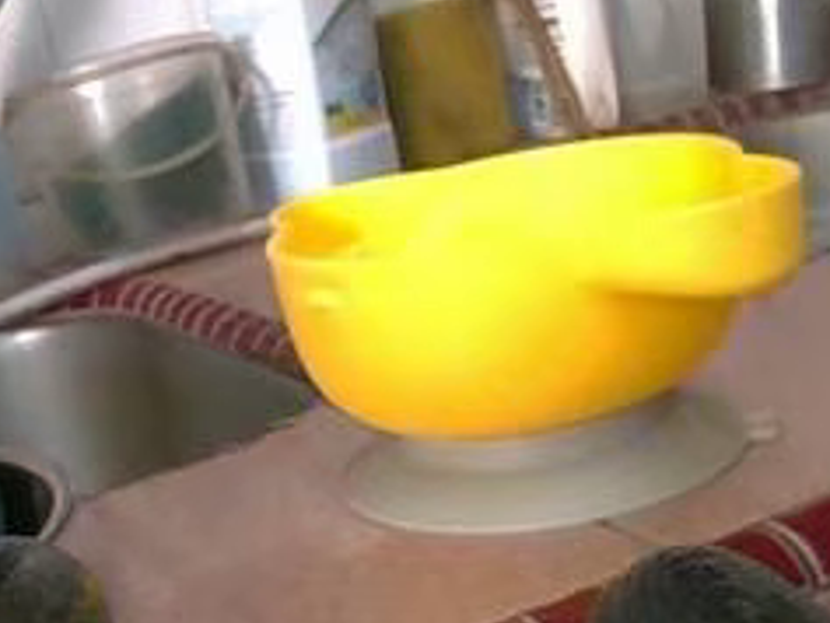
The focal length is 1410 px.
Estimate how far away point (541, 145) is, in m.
0.829
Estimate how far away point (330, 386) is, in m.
0.321
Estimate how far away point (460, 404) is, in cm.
29.7
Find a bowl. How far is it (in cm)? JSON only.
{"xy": [523, 292], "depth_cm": 27.9}
